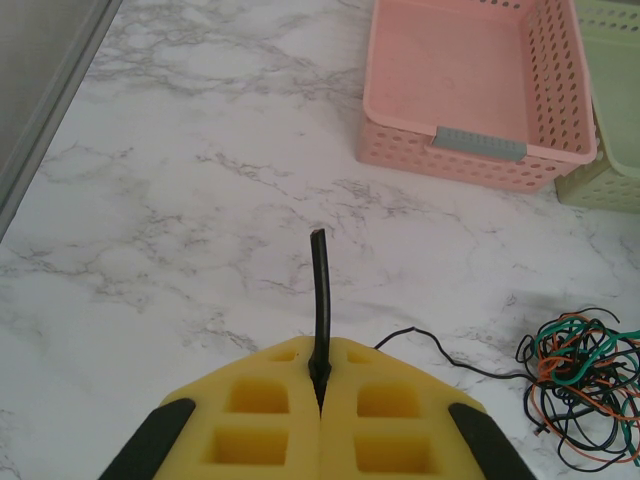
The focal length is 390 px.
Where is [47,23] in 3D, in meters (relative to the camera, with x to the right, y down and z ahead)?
(-0.296, -0.236, 0.422)

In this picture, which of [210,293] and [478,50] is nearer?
[210,293]

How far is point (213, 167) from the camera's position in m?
0.387

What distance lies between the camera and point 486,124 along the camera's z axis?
17.34 inches

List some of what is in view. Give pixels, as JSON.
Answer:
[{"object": "black strand", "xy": [319, 290]}]

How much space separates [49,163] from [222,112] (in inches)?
6.84

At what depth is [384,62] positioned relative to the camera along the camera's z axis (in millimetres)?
461

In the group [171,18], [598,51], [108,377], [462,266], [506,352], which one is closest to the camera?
[108,377]

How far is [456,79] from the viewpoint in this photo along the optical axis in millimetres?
463

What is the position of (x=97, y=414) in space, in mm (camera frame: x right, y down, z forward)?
(-168, 133, 293)

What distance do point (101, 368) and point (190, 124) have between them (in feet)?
0.805

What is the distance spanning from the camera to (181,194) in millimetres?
372

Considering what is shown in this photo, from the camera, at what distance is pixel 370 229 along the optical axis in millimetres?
378

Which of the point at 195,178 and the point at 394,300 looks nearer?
the point at 394,300

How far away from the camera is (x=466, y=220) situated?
15.46 inches

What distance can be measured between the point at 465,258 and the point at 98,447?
0.345 metres

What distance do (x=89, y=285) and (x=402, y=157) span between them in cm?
30.6

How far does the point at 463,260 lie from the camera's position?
0.375 metres
